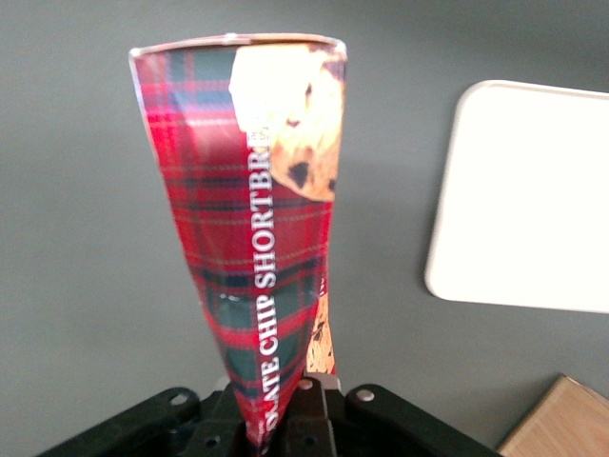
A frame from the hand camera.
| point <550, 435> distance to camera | 48 cm |
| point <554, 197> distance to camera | 45 cm |
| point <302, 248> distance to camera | 9 cm |
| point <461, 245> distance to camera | 47 cm |
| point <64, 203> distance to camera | 43 cm |
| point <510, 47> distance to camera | 40 cm |
